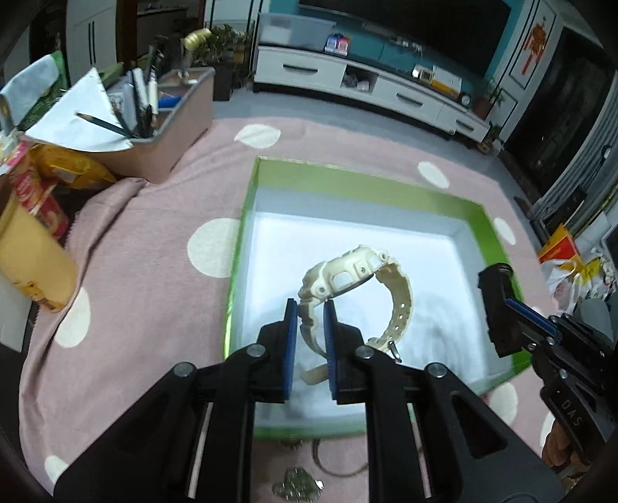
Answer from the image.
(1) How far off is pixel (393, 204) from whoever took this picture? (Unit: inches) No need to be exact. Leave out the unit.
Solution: 10
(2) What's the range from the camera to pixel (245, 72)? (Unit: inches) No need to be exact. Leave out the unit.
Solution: 54
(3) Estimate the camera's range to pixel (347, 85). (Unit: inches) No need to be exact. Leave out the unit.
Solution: 56
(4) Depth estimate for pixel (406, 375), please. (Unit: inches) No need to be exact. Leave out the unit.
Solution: 3
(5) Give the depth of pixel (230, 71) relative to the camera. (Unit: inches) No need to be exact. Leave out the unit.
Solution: 44
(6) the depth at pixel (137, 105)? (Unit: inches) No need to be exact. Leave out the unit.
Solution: 8
